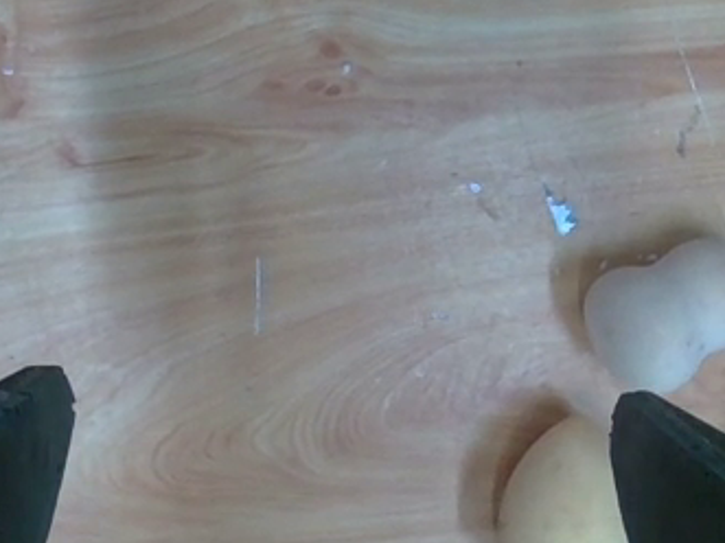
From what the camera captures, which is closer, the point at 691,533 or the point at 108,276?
the point at 691,533

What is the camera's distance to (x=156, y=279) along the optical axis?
27.0 centimetres

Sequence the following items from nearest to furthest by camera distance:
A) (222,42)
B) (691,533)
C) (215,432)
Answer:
(691,533), (222,42), (215,432)

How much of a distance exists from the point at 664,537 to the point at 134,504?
0.196m

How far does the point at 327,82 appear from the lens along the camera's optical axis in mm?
267

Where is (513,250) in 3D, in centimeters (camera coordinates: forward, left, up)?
(28.6, -4.5, 0.6)

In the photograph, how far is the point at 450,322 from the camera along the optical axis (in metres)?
0.287

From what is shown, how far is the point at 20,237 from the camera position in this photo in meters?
0.262

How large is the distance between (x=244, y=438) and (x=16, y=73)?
12.3cm

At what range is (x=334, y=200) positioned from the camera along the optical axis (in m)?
0.274

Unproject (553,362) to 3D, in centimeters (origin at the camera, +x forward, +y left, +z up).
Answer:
(29.5, -5.9, -2.8)

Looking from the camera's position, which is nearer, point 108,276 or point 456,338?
point 108,276

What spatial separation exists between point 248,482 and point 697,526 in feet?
0.636

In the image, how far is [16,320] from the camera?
0.266 metres

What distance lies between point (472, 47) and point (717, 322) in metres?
0.104

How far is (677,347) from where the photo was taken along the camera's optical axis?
10.29 inches

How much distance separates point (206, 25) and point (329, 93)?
38 mm

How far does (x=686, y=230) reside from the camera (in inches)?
11.55

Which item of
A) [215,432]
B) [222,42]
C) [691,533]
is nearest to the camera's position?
[691,533]

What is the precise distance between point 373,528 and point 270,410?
52 millimetres

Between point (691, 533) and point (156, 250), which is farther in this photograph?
point (156, 250)

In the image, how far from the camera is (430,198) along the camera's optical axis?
27.8 cm

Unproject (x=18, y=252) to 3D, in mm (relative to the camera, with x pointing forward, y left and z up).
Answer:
(262, 96, 5)
